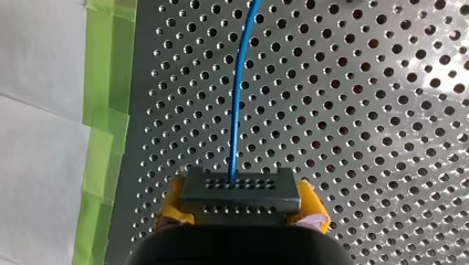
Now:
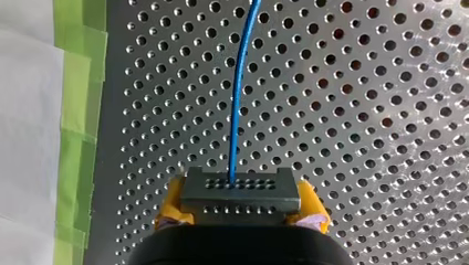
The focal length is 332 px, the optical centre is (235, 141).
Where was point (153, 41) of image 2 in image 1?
[167, 124]
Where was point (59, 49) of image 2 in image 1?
[86, 126]
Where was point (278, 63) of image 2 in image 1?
[272, 145]
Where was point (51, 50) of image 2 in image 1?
[79, 127]
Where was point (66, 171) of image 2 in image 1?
[84, 228]
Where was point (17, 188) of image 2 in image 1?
[37, 240]
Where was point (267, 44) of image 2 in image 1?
[263, 130]
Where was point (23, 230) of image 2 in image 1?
out of view
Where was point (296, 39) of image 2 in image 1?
[288, 126]
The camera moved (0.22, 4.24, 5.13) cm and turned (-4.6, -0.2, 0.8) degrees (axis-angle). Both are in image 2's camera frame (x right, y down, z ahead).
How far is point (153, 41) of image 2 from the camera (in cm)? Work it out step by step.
In image 1: (167, 124)
Lens distortion: small
With the camera's turn undone = (167, 124) rotated by (4.6, 0.2, -0.8) degrees = (167, 98)
Parallax in y = 98 - 41 = 57 px
Pixels from centre = 98 - 141 = -43 px
Depth = (focal length * move down - pixels from centre * move ahead) / parallax = (332 * 4.24 - (-43) * 5.13) / 57 = (1407.68 - (-220.59)) / 57 = 1628.27 / 57 = 28.6 cm
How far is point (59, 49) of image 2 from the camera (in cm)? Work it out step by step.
In image 1: (86, 126)
Lens distortion: small
With the camera's turn undone = (86, 126) rotated by (4.6, 0.2, -0.8) degrees = (86, 101)
Parallax in y = 101 - 49 = 52 px
Pixels from centre = 101 - 141 = -40 px
Depth = (focal length * move down - pixels from centre * move ahead) / parallax = (332 * 4.24 - (-40) * 5.13) / 52 = (1407.68 - (-205.2)) / 52 = 1612.88 / 52 = 31.0 cm
